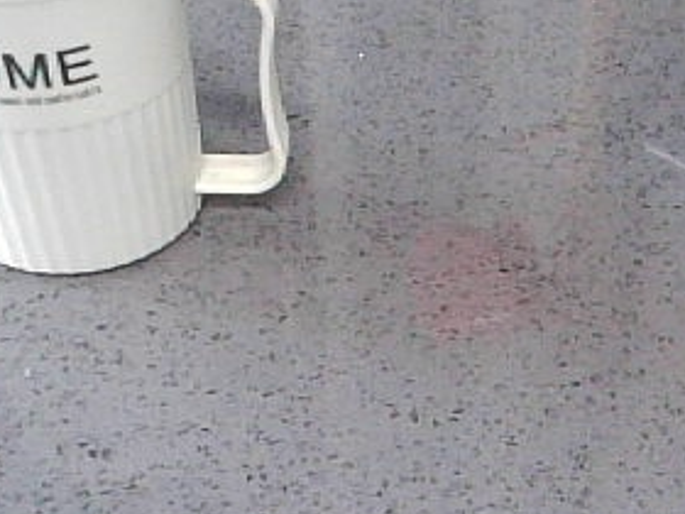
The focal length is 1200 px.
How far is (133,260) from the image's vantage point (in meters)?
0.387

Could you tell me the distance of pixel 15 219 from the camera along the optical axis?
1.220 ft

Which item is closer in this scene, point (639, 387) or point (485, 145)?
point (639, 387)

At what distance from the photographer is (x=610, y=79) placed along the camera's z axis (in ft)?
1.520

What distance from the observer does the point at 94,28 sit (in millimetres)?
334

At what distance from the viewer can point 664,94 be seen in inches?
17.93

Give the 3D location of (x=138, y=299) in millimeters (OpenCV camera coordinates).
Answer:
(-61, 13, 376)

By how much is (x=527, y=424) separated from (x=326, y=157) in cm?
13.9

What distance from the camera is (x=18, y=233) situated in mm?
376

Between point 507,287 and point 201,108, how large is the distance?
14.1cm

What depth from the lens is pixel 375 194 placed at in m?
0.413

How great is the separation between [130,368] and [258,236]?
66mm

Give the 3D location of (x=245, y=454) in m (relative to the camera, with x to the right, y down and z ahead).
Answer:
(-0.026, 0.053, 0.328)

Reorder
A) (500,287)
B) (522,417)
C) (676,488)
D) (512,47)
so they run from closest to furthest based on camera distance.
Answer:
(676,488)
(522,417)
(500,287)
(512,47)

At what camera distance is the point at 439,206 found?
0.407 metres

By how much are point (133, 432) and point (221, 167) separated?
10.2 centimetres

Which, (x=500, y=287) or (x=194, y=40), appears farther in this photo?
(x=194, y=40)

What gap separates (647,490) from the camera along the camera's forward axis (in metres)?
0.311

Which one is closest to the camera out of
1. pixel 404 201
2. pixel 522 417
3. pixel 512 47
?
pixel 522 417

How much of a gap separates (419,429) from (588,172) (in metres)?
0.134

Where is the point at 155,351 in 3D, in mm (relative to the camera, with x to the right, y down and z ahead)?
(-54, 28, 360)

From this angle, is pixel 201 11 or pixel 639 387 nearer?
pixel 639 387

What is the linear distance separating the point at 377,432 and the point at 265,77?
0.374ft
